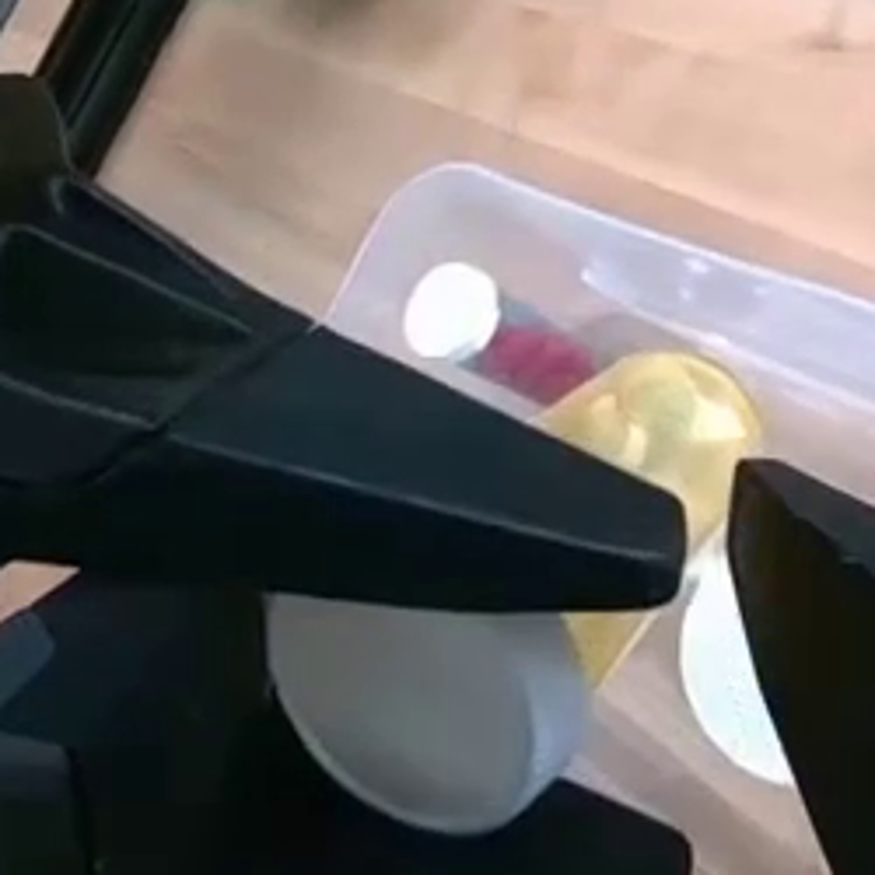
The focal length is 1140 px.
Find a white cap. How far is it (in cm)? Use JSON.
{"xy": [435, 698], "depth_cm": 9.1}
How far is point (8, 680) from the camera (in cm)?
6.4
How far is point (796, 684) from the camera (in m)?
0.09
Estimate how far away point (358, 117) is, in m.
0.45
